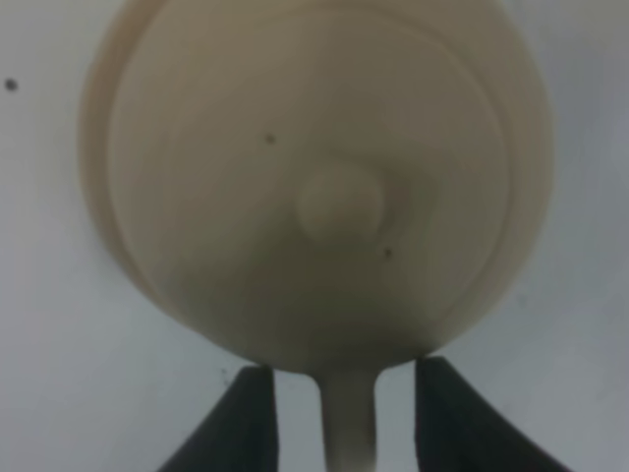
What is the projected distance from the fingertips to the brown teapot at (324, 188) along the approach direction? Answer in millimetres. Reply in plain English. The approach-axis offset between the TCP and the brown teapot at (324, 188) is 27 mm.
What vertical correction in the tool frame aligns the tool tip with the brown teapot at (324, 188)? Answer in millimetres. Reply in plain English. In the eye-in-hand camera, the up/down gap between the gripper's aim and the brown teapot at (324, 188) is 33 mm up.
